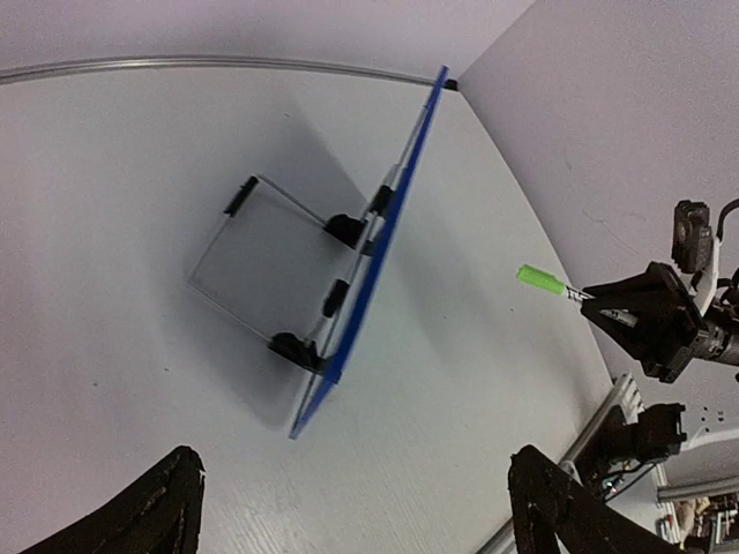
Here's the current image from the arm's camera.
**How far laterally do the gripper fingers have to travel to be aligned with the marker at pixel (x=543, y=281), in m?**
0.15 m to the right

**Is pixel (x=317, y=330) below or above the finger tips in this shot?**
above

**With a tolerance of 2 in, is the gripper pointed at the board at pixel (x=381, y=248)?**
yes

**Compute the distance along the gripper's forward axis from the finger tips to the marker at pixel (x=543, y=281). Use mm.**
210 mm

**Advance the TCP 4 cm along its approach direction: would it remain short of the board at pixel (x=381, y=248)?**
yes

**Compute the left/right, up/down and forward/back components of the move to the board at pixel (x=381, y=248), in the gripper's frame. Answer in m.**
0.01 m to the right, then 0.02 m up, then 0.10 m forward

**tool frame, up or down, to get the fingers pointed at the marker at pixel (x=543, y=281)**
down

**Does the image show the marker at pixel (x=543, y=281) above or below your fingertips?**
above

